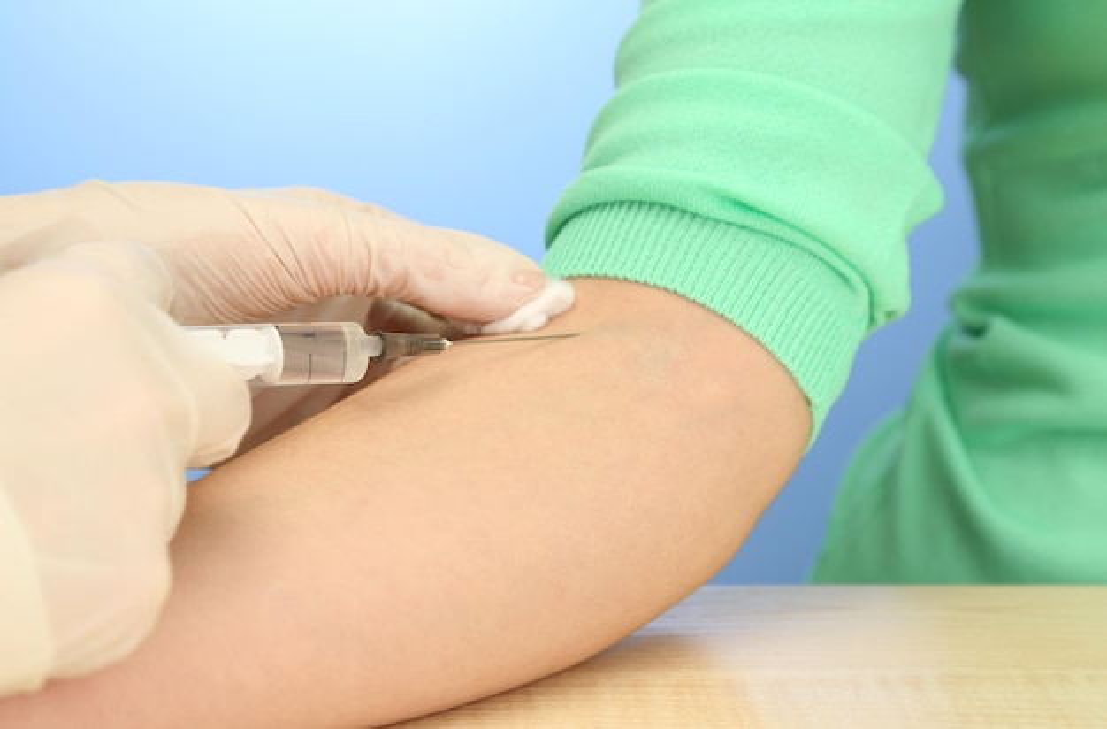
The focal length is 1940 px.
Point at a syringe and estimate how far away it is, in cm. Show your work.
Pixel: (317, 351)
Edge pixels: (193, 337), (561, 337)
Size in pixels = 561 − 193 = 368 px
True size ≈ 9.1 cm
Depth = focal length × true size / size in pixels = 1940 × 9.1 / 368 = 48.0 cm
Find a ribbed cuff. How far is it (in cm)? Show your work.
Pixel: (727, 283)
Edge pixels: (575, 216), (858, 344)
Size in pixels = √((858 − 575)² + (344 − 216)²) = 311 px
True size ≈ 8.4 cm
Depth = focal length × true size / size in pixels = 1940 × 8.4 / 311 = 52.4 cm
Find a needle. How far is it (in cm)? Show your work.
Pixel: (513, 338)
Edge pixels: (451, 344), (579, 333)
Size in pixels = √((579 − 451)² + (344 − 333)²) = 128 px
True size ≈ 3.4 cm
Depth = focal length × true size / size in pixels = 1940 × 3.4 / 128 = 51.5 cm
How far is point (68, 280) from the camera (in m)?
0.404
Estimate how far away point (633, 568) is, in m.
0.477
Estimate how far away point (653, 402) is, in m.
0.493
